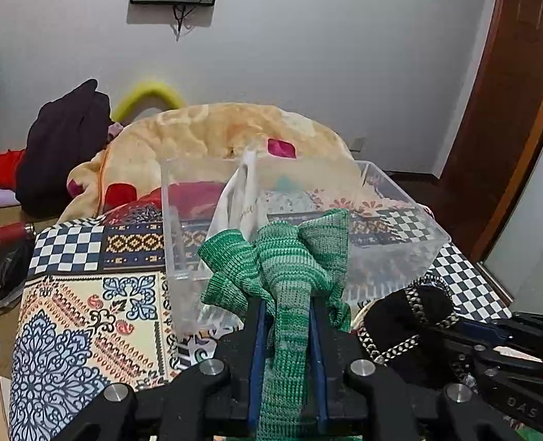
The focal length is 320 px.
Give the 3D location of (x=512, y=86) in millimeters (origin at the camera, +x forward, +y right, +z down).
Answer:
(1534, 1619, -934)

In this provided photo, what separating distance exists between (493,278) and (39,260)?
1703 millimetres

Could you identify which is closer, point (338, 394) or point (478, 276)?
point (338, 394)

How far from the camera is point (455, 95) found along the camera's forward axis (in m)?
1.998

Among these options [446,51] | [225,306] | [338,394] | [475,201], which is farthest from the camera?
[475,201]

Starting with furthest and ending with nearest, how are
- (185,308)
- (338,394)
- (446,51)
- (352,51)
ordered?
(446,51)
(352,51)
(185,308)
(338,394)

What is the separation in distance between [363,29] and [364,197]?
1.609m

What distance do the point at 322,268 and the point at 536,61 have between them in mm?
2309

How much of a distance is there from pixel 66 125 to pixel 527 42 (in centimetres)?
252.3

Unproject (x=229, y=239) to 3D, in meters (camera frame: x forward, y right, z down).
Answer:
(0.140, -0.019, 0.008)

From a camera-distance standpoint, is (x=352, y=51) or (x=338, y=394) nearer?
(x=338, y=394)

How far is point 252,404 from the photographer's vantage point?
68 mm

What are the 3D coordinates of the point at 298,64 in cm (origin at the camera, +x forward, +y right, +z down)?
(156.8, 13.6, -85.2)

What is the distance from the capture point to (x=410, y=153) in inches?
86.92

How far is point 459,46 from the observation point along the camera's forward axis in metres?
1.741

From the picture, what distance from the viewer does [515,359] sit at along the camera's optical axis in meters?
0.131

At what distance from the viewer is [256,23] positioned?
1368mm

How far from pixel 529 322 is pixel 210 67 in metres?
1.612

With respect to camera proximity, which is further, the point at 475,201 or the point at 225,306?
the point at 475,201

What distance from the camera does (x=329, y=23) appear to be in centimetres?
146.2

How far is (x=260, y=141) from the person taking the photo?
84.1 centimetres

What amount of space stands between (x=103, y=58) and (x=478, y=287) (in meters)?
1.651

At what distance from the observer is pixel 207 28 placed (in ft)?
4.316
